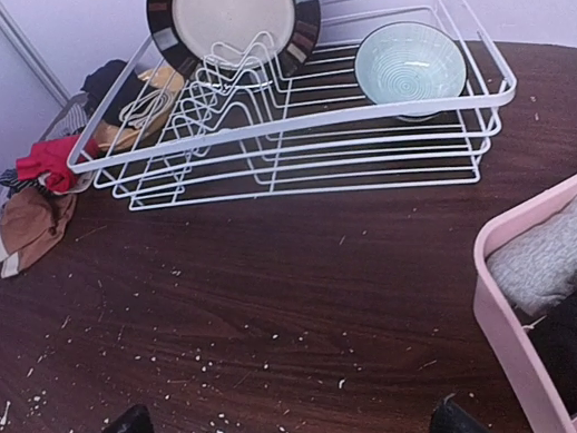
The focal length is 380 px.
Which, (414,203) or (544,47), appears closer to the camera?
(414,203)

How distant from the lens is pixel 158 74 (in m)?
0.600

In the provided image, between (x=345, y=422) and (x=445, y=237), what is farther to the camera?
(x=445, y=237)

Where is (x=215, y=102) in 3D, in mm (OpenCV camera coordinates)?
(-98, -154, 491)

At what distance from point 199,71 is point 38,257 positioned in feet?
1.125

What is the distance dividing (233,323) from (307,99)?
0.909 feet

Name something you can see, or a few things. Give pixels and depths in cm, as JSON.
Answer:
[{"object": "pink tray", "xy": [496, 317], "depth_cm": 19.4}]

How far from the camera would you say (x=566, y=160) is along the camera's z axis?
0.987 ft

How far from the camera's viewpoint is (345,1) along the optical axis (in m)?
0.464

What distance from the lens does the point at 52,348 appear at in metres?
0.352

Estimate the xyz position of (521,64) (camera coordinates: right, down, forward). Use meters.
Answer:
(0.300, -0.198, 0.397)

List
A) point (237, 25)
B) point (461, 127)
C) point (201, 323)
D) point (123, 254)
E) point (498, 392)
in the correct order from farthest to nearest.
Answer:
point (237, 25) > point (123, 254) > point (461, 127) > point (201, 323) > point (498, 392)

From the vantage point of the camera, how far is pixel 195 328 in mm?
319

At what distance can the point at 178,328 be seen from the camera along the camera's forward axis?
12.74 inches

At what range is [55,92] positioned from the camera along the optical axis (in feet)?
2.401

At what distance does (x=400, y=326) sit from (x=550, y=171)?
0.211 meters

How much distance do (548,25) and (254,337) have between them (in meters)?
0.533

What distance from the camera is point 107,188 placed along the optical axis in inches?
19.01
